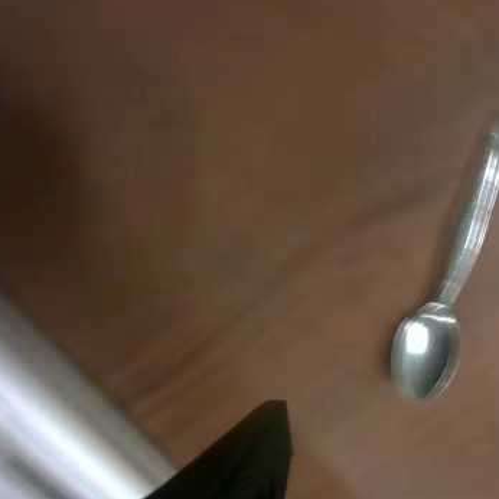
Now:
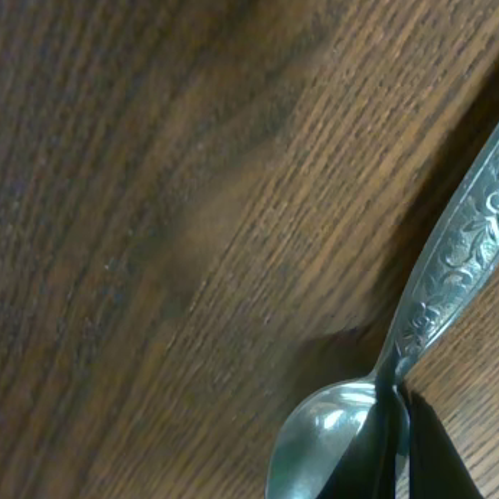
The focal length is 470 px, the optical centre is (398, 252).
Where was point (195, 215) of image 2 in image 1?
[377, 220]
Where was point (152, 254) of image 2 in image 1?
[349, 231]
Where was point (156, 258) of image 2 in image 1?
[350, 233]
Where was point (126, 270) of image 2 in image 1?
[333, 235]
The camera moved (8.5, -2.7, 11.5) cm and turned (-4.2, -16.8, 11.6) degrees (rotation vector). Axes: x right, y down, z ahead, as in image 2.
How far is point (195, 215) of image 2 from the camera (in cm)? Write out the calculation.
Same point in image 1: (377, 220)
Lens distortion: small
With the camera's turn undone = (377, 220) rotated by (4.2, 16.8, -11.6) degrees = (507, 174)
Parallax in x = 507 - 195 = 312 px
Pixels from centre = 507 - 398 = 109 px
Depth = (focal length * move right - pixels from centre * move ahead) / parallax = (470 * 8.5 - 109 * 11.5) / 312 = (3995 - 1253.5) / 312 = 2741.5 / 312 = 8.8 cm
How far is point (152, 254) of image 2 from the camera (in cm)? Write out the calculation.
Same point in image 1: (349, 231)
Lens distortion: small
With the camera's turn undone = (349, 231) rotated by (4.2, 16.8, -11.6) degrees = (480, 192)
Parallax in x = 480 - 152 = 328 px
Pixels from centre = 480 - 398 = 82 px
Depth = (focal length * move right - pixels from centre * move ahead) / parallax = (470 * 8.5 - 82 * 11.5) / 328 = (3995 - 943) / 328 = 3052 / 328 = 9.3 cm
